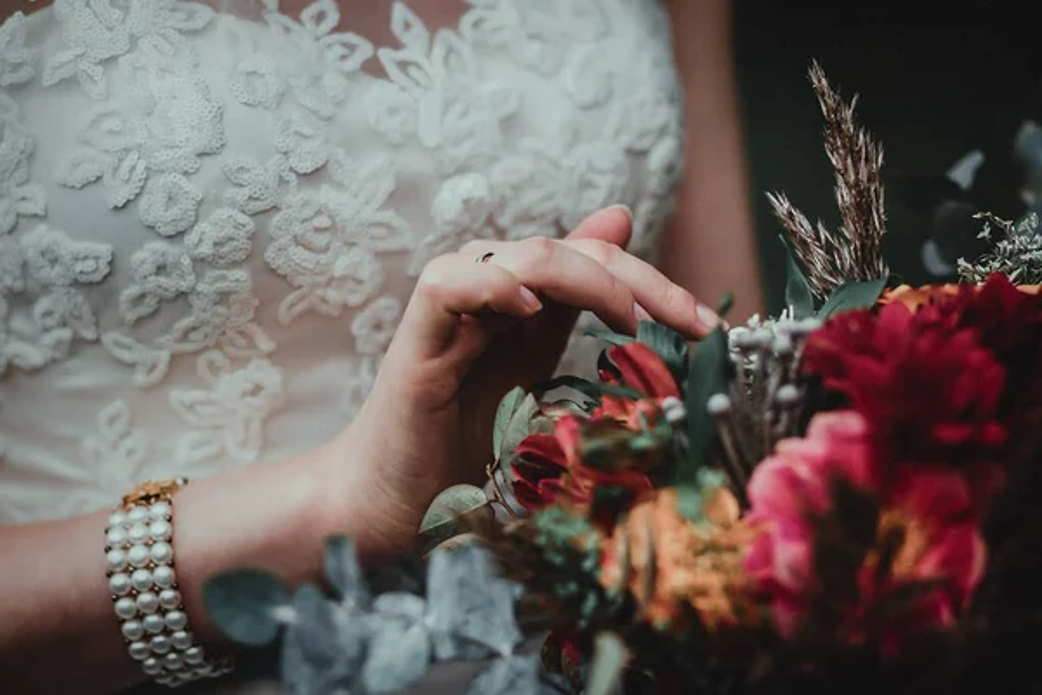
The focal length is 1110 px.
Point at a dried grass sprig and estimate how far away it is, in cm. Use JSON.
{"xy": [850, 200], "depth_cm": 37.5}
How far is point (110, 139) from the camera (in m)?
0.506
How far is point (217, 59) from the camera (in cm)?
51.6
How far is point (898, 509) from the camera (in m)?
0.266
